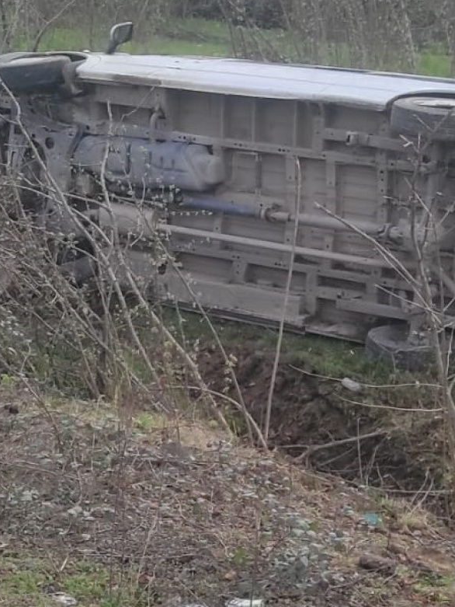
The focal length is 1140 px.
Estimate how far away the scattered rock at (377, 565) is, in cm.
472.7
